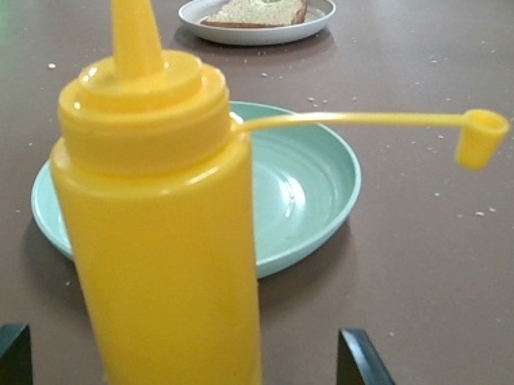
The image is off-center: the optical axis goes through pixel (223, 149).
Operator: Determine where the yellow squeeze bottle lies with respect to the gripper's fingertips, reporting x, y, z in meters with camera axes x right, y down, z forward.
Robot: (-0.004, -0.058, -0.060)
